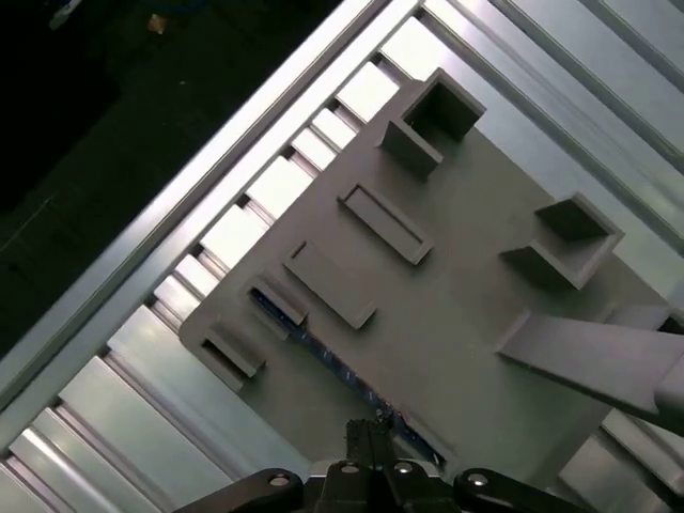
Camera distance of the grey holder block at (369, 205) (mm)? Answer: roughly 235 mm
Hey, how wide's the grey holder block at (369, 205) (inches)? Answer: roughly 0.7 in
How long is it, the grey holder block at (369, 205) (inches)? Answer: roughly 2.2 in
